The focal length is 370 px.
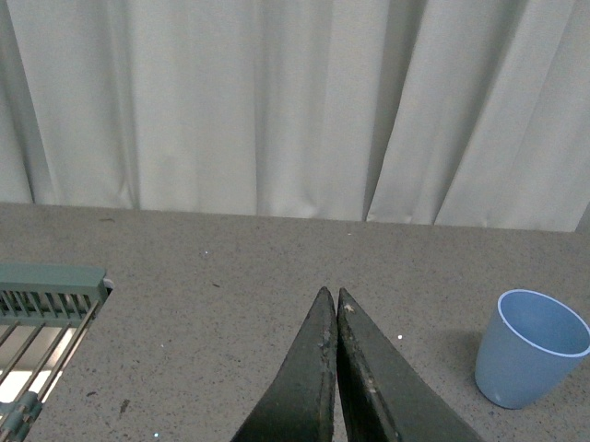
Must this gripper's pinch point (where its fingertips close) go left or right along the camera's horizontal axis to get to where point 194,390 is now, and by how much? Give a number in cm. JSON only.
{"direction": "left", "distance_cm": 11.1}

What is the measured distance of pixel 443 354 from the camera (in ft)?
1.403

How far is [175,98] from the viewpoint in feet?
1.822

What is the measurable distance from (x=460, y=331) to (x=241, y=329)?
0.895 ft

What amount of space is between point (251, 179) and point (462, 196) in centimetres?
36.3

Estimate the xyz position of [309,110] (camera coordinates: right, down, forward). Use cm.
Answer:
(2.2, -17.8, 56.0)

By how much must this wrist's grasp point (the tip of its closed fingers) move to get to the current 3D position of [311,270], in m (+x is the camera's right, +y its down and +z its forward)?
(0.014, 0.045, 0.437)

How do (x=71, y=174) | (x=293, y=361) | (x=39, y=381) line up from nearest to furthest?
(x=293, y=361)
(x=39, y=381)
(x=71, y=174)

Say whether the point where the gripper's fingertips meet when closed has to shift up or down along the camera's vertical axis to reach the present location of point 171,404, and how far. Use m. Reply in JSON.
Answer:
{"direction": "down", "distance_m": 0.155}

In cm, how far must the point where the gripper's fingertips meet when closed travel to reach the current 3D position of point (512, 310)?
35.0

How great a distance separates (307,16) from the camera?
1.618 ft

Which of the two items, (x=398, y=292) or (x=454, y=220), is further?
(x=454, y=220)

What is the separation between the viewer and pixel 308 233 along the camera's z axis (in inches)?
24.33

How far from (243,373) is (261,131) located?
36.7cm

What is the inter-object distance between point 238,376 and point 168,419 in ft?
0.252

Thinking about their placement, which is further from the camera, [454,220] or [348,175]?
[454,220]

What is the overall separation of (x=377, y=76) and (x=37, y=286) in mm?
532

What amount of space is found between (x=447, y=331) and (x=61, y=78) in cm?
64.5

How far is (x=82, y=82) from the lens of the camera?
54.6 cm

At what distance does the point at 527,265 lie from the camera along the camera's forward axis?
588 millimetres

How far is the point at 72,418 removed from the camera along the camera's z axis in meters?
0.337

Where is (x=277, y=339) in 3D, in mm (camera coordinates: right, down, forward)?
(-19, 132, 430)

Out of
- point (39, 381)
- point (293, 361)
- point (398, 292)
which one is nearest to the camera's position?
point (293, 361)

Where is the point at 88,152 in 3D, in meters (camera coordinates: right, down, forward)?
(-0.344, -0.124, 0.608)

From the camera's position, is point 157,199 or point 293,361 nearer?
point 293,361

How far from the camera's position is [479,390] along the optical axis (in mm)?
391

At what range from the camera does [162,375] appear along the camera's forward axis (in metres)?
0.380
